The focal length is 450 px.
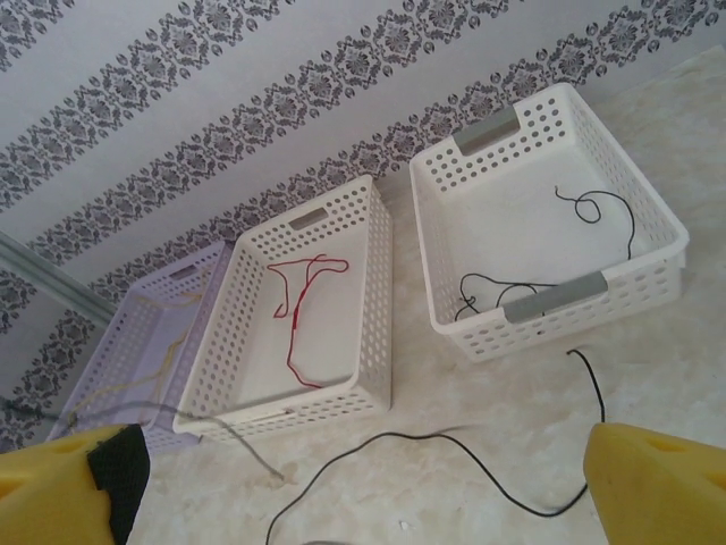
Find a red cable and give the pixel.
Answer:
(297, 301)

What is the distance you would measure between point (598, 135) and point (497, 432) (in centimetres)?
31.6

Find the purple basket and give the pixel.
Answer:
(199,263)

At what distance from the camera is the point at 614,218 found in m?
0.46

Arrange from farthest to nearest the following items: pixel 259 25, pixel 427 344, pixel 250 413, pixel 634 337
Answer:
1. pixel 259 25
2. pixel 427 344
3. pixel 250 413
4. pixel 634 337

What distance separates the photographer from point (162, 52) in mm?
580

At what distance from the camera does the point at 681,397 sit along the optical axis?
335 millimetres

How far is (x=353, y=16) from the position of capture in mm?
537

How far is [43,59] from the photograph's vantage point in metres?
0.59

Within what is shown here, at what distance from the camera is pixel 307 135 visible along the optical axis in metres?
0.66

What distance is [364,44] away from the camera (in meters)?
0.56

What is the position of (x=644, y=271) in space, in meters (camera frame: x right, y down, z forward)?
(0.219, -0.004, 0.343)

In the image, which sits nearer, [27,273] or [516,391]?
[516,391]

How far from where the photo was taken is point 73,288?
0.92 meters

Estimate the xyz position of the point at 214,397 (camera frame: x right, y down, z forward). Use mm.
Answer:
(-190, 155, 571)

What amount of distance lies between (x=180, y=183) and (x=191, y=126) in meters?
0.11

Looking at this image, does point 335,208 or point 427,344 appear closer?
point 427,344

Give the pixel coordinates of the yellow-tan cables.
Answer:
[170,354]

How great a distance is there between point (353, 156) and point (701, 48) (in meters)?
0.46
